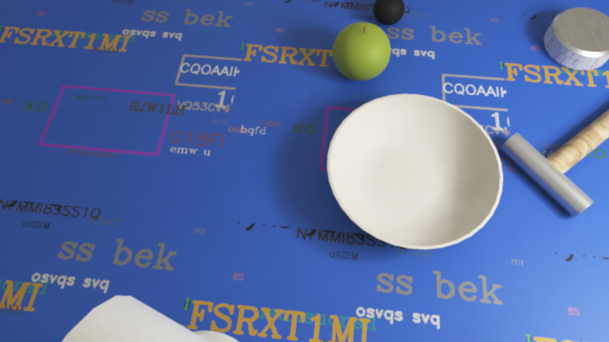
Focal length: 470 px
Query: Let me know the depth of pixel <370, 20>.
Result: Around 662 millimetres.
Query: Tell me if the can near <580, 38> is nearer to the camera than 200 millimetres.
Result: No
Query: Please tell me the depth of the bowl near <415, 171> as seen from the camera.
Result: It's roughly 549 millimetres from the lens.
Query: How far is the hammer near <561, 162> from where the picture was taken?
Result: 528 millimetres.
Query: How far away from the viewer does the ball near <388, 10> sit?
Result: Close to 623 millimetres.
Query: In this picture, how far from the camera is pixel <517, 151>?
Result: I'd say 538 millimetres.
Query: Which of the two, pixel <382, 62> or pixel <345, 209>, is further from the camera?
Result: Pixel <382, 62> is further.
